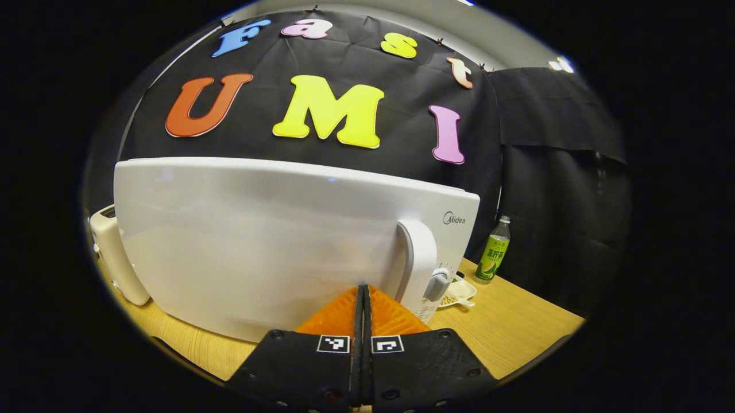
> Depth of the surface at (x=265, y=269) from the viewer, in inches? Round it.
The camera is 5 in from the surface at (x=265, y=269).
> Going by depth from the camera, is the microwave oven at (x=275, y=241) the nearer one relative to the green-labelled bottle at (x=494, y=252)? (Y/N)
Y
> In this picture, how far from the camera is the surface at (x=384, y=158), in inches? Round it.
The camera is 23 in from the surface at (x=384, y=158).
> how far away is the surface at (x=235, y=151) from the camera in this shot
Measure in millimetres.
Roughly 414 mm.
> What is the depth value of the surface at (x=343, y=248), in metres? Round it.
Its depth is about 0.13 m.
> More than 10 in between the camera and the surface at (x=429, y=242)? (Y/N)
N
